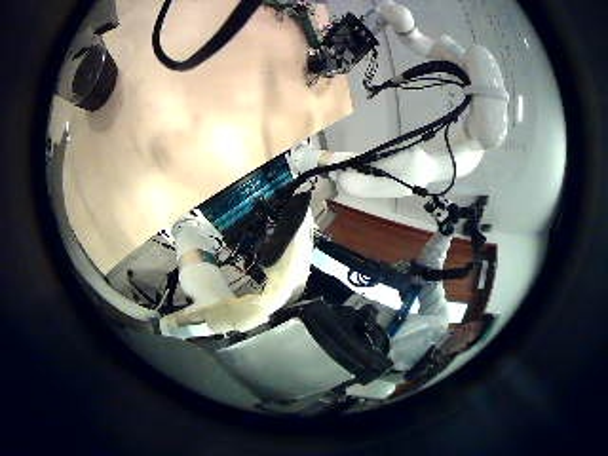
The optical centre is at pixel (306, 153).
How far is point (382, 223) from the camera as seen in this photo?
134.0cm

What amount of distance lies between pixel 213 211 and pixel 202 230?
0.216 feet

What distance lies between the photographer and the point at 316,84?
0.515 m

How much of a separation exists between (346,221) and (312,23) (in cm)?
177.9

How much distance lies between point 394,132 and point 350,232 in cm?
113.0

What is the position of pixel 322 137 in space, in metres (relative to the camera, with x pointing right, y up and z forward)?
(0.178, 0.189, 1.611)

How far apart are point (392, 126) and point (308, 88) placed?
85.1 cm

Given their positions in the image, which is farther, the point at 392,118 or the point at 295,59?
the point at 392,118

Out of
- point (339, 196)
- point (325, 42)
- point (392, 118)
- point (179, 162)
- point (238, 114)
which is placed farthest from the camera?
point (339, 196)

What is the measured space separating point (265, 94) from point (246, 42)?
161mm

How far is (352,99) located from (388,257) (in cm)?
147.8

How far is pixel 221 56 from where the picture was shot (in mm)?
279

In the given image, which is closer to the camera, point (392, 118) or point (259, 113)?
point (259, 113)

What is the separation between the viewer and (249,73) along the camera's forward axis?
1.119ft

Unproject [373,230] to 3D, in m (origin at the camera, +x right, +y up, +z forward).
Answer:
(0.714, -0.813, 1.333)

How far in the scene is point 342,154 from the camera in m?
0.412

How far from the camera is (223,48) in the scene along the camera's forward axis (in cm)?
27.7

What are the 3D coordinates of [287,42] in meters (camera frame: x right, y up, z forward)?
(-0.062, 0.375, 0.403)

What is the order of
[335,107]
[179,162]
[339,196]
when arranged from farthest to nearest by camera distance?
[339,196]
[335,107]
[179,162]

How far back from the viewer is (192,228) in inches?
11.35

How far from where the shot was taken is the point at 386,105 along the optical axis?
97.6cm

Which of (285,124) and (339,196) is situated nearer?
(285,124)

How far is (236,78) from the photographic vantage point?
319mm
